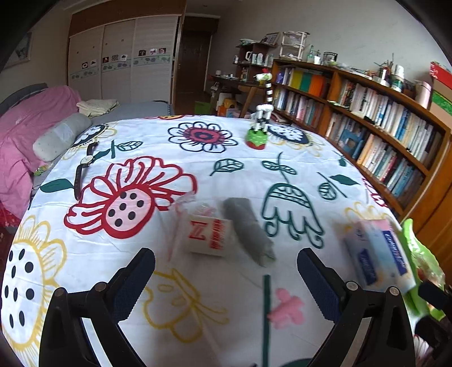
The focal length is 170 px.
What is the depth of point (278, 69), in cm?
131.2
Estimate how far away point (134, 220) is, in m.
0.187
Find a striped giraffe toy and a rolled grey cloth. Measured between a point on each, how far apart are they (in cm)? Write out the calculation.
Striped giraffe toy: pixel (261, 118), depth: about 32.3 cm
Rolled grey cloth: pixel (249, 229), depth: about 18.2 cm
Difference in the image plane: about 20.0 cm
Depth difference = 32.3 - 18.2 = 14.1 cm
Distance = sqrt(difference in the image plane^2 + depth difference^2) = sqrt(20.0^2 + 14.1^2) = 24.5 cm
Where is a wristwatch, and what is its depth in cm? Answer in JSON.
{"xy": [84, 163], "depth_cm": 23.8}
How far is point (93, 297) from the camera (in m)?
0.052
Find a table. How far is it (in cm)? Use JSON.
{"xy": [197, 310], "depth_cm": 13.2}
